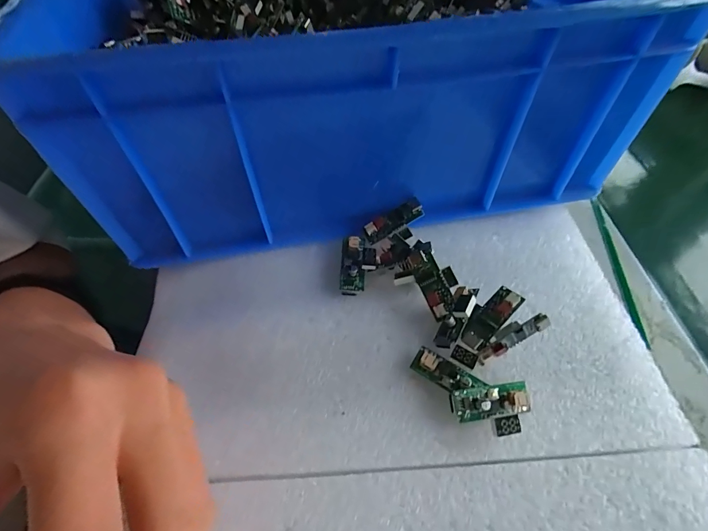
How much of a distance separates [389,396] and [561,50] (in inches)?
6.95

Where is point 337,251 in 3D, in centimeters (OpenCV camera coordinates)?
(-1.1, -0.9, 23.7)

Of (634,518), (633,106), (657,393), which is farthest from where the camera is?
(633,106)

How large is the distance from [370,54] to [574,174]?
171 mm

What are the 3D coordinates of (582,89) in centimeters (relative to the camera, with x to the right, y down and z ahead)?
(11.7, -9.0, 19.3)

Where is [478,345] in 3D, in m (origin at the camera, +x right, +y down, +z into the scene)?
(0.062, 0.040, 0.186)

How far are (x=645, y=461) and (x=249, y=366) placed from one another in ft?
0.619

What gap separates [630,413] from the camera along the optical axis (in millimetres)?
178

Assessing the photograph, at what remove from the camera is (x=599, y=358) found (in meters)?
0.195

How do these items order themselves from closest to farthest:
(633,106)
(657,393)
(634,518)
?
(634,518) → (657,393) → (633,106)

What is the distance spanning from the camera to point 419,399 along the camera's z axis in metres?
0.183

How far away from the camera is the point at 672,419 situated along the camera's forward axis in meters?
0.175

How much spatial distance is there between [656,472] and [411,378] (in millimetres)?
110

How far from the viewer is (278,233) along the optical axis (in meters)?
0.242

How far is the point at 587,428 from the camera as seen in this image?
175 millimetres

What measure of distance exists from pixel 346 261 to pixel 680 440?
18.2cm

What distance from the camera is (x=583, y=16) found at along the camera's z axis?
15.9 centimetres

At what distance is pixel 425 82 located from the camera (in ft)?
0.547

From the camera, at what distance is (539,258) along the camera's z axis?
23.5cm

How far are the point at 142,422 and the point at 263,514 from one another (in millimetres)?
71

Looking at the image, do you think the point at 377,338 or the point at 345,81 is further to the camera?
the point at 377,338

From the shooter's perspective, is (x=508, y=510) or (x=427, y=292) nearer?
(x=508, y=510)

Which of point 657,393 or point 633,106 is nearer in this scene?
point 657,393
